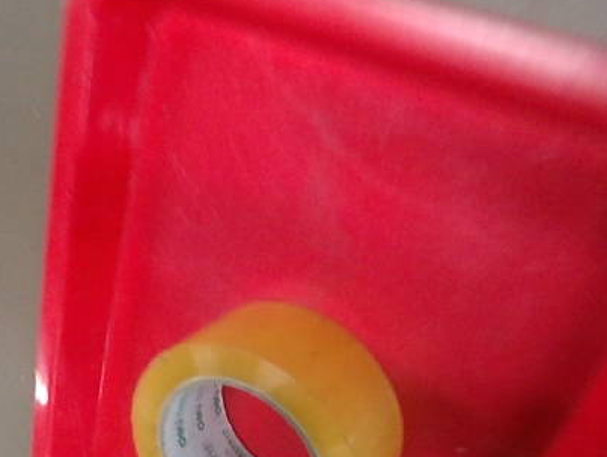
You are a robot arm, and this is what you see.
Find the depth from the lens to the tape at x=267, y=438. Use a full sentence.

From the viewpoint of this photo, the tape at x=267, y=438 is 28.6 cm away.

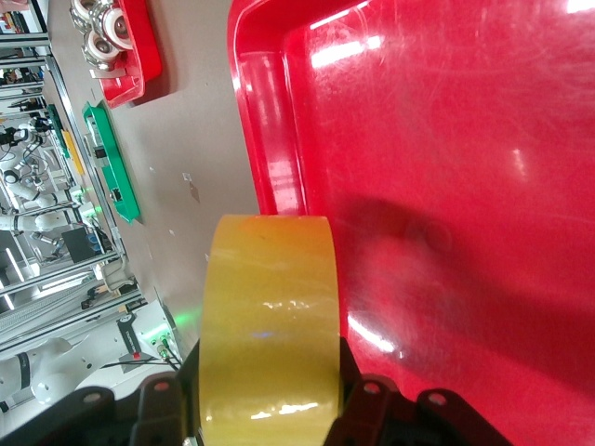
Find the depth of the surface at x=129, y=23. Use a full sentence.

From the viewpoint of this photo, the surface at x=129, y=23 is 39.3 cm away.

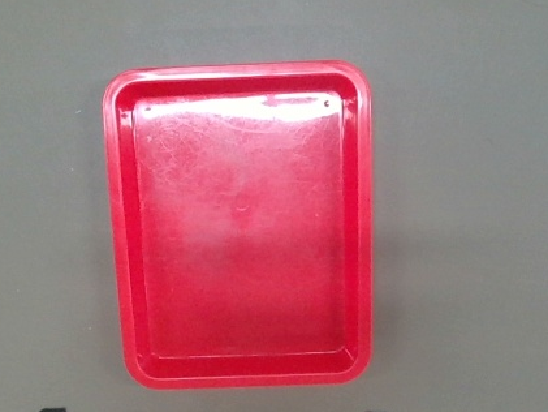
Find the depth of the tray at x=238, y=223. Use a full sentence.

From the viewpoint of this photo, the tray at x=238, y=223 is 53.9 cm away.

